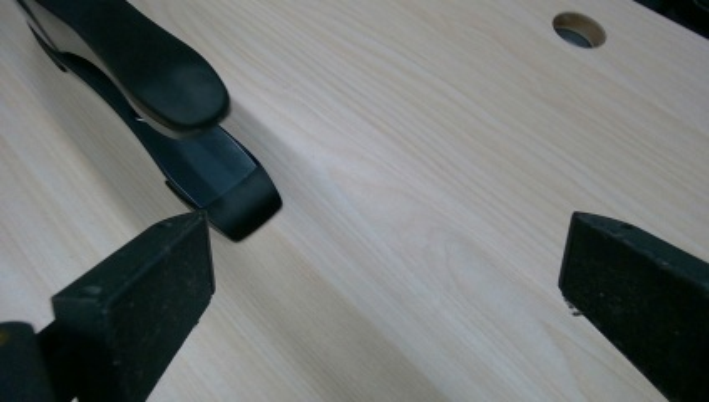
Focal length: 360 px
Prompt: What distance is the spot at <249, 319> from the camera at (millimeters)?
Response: Its depth is about 199 millimeters.

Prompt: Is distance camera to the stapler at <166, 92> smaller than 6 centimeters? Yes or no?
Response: no

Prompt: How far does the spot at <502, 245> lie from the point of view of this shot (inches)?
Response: 9.0 inches from the camera.

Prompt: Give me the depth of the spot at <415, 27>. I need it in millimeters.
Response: The spot at <415, 27> sits about 316 millimeters away.

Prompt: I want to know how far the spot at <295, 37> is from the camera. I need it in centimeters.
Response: The depth is 29.9 centimeters.

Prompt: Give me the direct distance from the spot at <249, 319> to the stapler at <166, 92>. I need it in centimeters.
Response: Around 12.3 centimeters, point to point.

